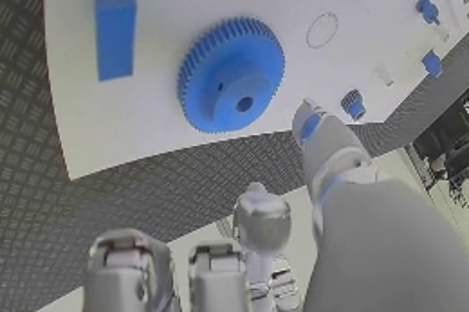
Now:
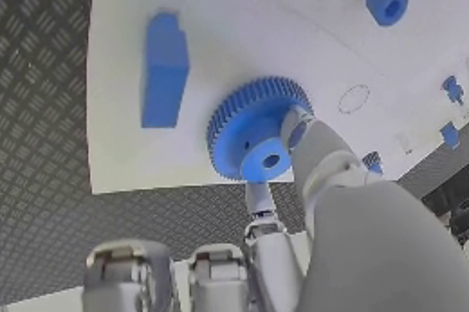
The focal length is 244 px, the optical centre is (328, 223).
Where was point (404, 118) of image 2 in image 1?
[381, 48]
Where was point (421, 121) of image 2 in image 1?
[399, 50]
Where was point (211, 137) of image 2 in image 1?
[182, 92]
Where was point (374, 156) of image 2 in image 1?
[354, 94]
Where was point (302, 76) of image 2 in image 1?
[264, 11]
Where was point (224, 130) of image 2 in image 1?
[194, 79]
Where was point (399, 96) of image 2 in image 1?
[371, 22]
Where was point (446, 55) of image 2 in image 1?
out of view
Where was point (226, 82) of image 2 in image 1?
[185, 30]
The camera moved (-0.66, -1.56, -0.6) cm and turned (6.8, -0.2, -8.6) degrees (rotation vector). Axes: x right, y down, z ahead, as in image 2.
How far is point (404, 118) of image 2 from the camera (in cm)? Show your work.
Match in image 1: (381, 48)
Lens distortion: too large to triangulate
Estimated depth ≈ 21.8 cm
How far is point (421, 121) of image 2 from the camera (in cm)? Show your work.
Match in image 1: (399, 50)
Lens distortion: too large to triangulate
Estimated depth ≈ 24.2 cm
